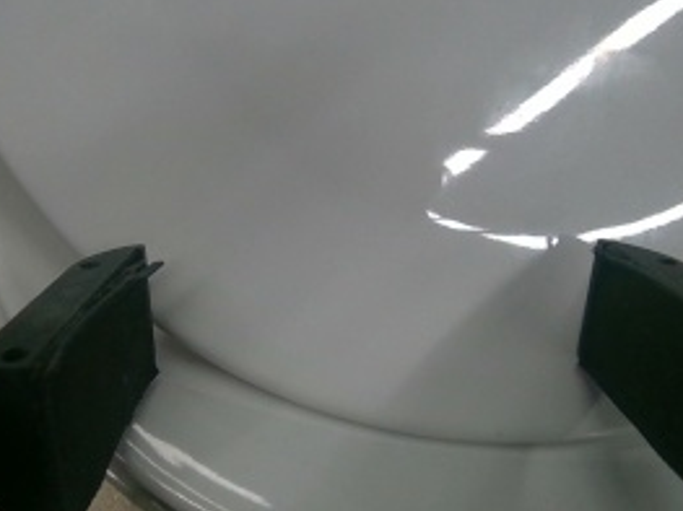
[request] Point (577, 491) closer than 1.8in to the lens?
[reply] No.
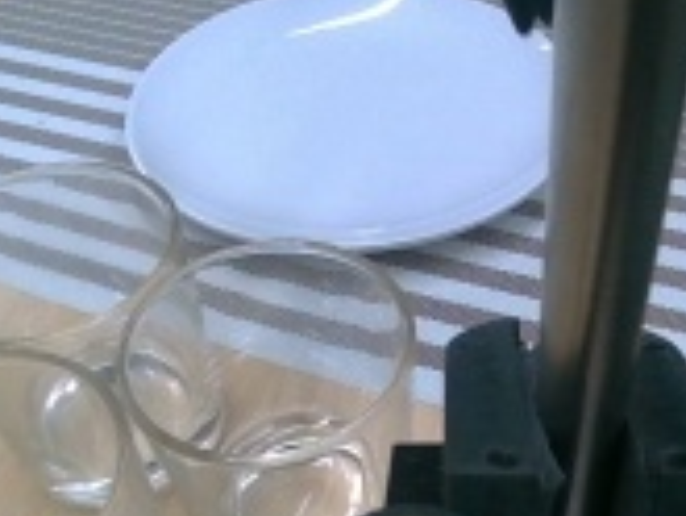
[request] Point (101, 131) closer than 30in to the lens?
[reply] Yes.
